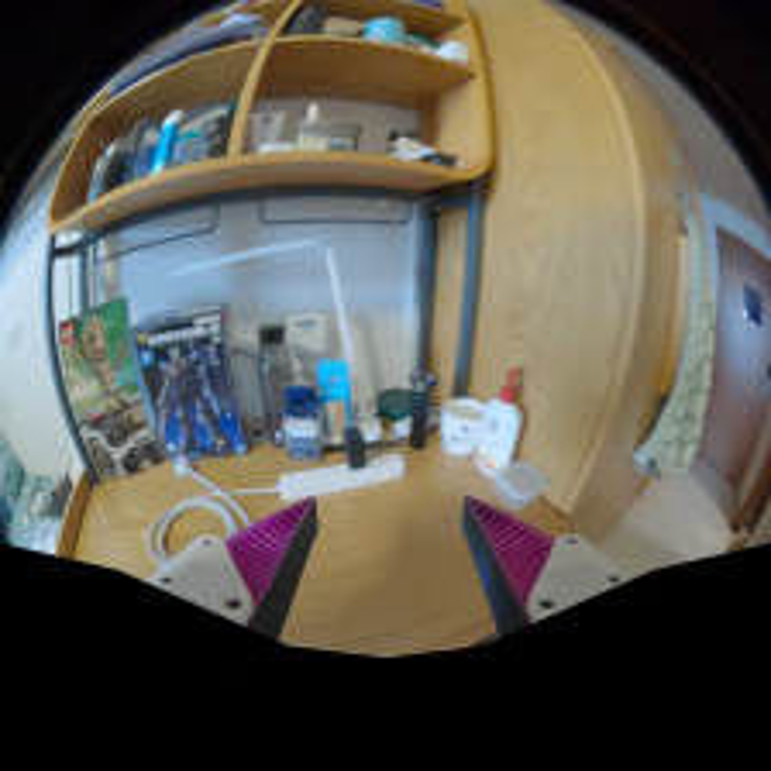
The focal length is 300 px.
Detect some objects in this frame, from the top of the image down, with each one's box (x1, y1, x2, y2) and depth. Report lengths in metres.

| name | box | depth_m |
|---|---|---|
| clear plastic container | [327, 117, 361, 151] | 0.449 |
| blue robot model box | [131, 306, 248, 461] | 0.470 |
| white bottle | [475, 368, 523, 475] | 0.489 |
| black cylindrical bottle | [410, 372, 437, 451] | 0.551 |
| blue box | [282, 386, 324, 461] | 0.533 |
| green round container | [379, 389, 413, 423] | 0.719 |
| white cup | [441, 399, 485, 454] | 0.567 |
| black power adapter | [344, 427, 365, 468] | 0.498 |
| white power strip | [279, 454, 406, 499] | 0.522 |
| clear plastic container | [492, 461, 547, 509] | 0.462 |
| white cable | [145, 461, 279, 564] | 0.338 |

